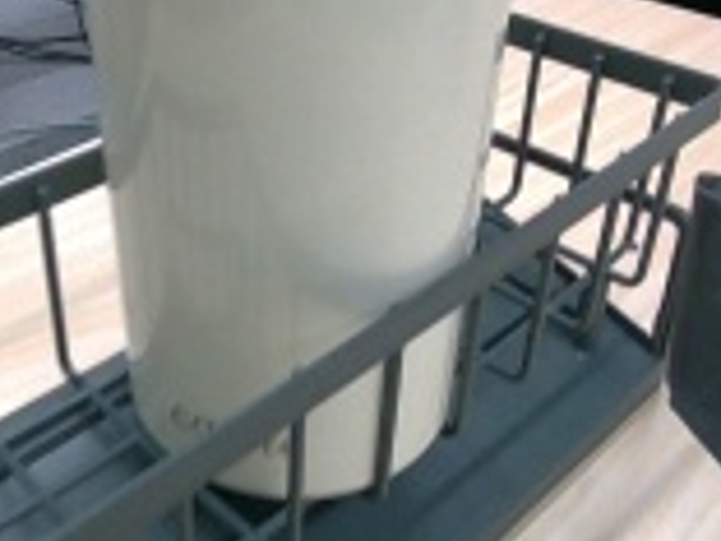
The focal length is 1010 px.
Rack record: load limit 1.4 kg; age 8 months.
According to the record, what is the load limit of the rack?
The load limit of the rack is 1.4 kg.
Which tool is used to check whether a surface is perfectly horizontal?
A spirit level
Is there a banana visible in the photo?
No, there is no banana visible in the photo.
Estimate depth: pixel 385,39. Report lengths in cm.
16.2 cm
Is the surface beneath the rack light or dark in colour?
The surface beneath the rack is light in colour.
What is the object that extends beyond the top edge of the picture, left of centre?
It is a pale, smooth, cylindrical container.
